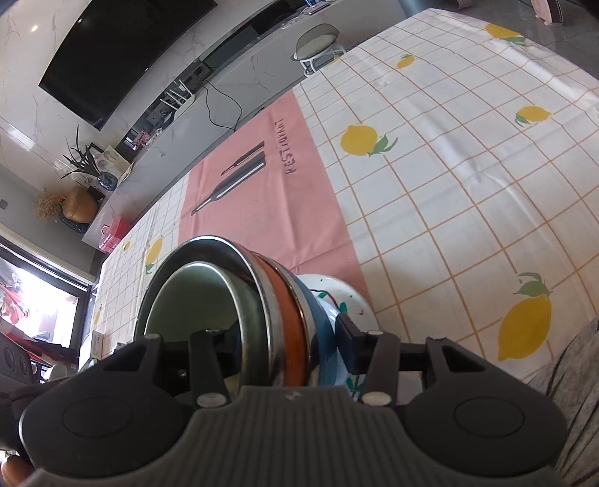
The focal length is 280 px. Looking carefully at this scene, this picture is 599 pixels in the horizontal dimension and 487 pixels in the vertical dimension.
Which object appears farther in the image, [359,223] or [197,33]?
[197,33]

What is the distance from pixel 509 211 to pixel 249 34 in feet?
6.113

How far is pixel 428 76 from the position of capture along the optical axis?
0.315m

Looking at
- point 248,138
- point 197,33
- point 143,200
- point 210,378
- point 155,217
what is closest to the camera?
point 210,378

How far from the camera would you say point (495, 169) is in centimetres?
21.2

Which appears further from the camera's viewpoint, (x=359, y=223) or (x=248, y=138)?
(x=248, y=138)

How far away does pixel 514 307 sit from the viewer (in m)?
0.164

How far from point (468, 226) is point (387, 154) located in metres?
0.133

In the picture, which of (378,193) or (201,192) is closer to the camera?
(378,193)

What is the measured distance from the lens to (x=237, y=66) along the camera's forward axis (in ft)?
4.363

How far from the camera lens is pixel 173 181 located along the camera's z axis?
183.5 centimetres

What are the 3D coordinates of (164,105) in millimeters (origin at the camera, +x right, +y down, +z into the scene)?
(-914, -1028, 1610)

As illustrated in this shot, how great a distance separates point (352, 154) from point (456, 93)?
17.0cm

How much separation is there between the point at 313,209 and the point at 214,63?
1.743m

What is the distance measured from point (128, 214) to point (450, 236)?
2.290 metres

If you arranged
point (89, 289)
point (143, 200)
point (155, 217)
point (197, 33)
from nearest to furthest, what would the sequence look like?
point (155, 217) < point (197, 33) < point (143, 200) < point (89, 289)

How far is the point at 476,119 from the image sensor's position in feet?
0.796

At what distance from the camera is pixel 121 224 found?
74.20 inches

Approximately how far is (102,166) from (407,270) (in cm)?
234.2

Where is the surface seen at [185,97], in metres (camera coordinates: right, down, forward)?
(-0.734, -1.033, 1.566)

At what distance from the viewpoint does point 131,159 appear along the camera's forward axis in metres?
1.846

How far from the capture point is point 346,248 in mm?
278

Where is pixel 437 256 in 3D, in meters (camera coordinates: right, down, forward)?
(0.123, 0.003, 0.221)
